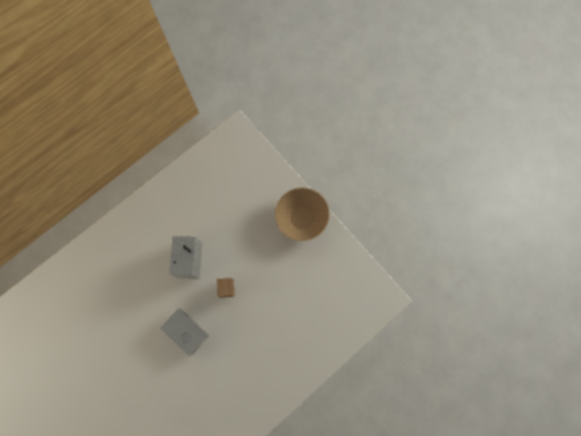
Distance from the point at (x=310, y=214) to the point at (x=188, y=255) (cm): 25.5 cm
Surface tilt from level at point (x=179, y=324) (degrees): 1°
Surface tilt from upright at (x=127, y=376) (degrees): 90°
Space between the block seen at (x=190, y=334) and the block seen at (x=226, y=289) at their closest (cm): 6.5 cm
